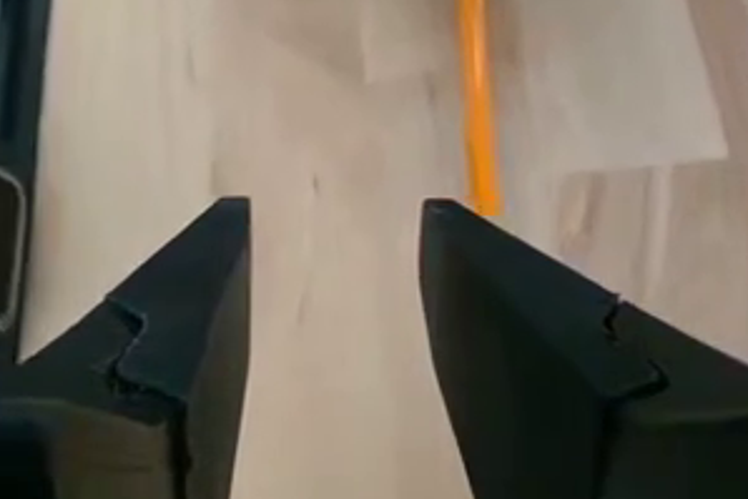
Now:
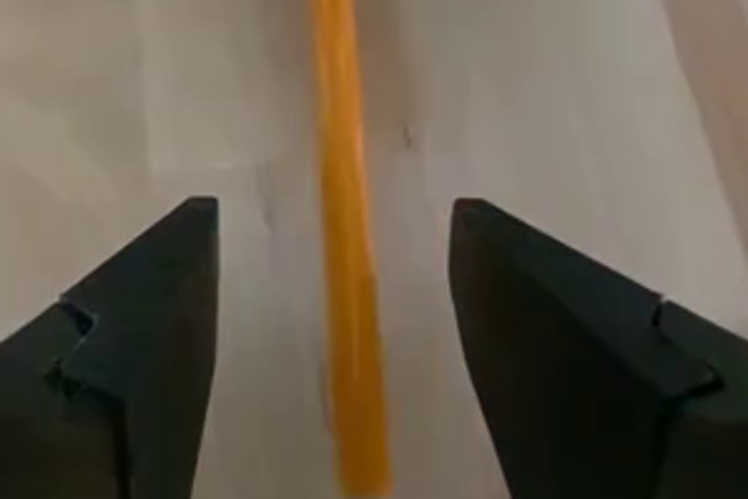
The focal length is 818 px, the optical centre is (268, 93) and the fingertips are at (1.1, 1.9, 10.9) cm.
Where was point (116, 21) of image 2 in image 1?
[344, 4]
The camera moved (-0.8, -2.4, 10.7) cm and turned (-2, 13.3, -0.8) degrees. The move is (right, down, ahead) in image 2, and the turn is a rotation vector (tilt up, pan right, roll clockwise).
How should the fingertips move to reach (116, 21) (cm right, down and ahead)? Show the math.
In image 1: (344, 4)
Lens distortion: small
Corrected for the turn = (344, 4) rotated by (2, -13.3, 0.8) degrees = (155, -26)
Disparity in y = -26 - 21 = -47 px
Pixels from centre = -26 - 93 = -119 px
Depth = (focal length * move down - pixels from centre * move ahead) / disparity = (818 * (-2.4) - (-119) * 10.7) / (-47) = (-1963.2 - (-1273.3)) / (-47) = -689.9 / (-47) = 14.7 cm
Right of the camera = (x - centre x) * depth / focal length = (116 - 268) * 14.7 / 818 = -2.7 cm
Down from the camera = (y - centre y) * depth / focal length = (21 - 93) * 14.7 / 818 = -1.3 cm
From the fingertips = (right, down, depth) - fingertips = (-2.7, -1.3, 14.7) - (1.1, 1.9, 10.9) = (-3.8, -3.2, 3.8) cm
Between the fingers? no
